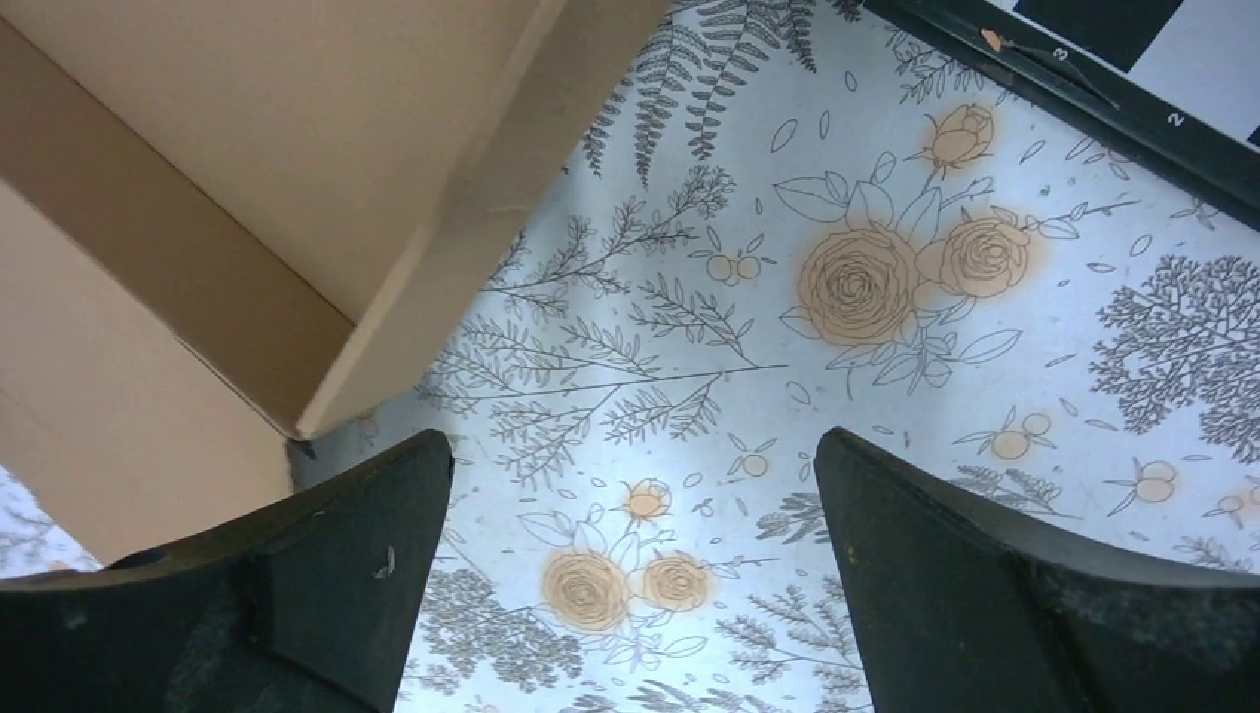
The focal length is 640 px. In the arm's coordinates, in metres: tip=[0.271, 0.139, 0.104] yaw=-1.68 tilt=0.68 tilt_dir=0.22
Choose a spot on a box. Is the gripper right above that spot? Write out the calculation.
Box: at (281, 159)
Spot straight below the gripper: (702, 352)
Offset right in the picture ≈ -0.160 m
Offset up in the picture ≈ 0.072 m
Picture right, in the arm's axes = (cos(yaw), sin(yaw)) = (cos(-1.68), sin(-1.68)) = (-0.109, -0.994)
Picture up, in the arm's axes = (-sin(yaw), cos(yaw)) = (0.994, -0.109)
Move = offset right × picture right + offset up × picture up = -0.160 × (-0.109, -0.994) + 0.072 × (0.994, -0.109) = (0.089, 0.151) m
Goal = tip + move = (0.271, 0.139) + (0.089, 0.151) = (0.360, 0.290) m
Distance to move = √(0.089² + 0.151²) = 0.175 m
Lined up (within 0.02 m)? 0.175 ≥ 0.02, so no
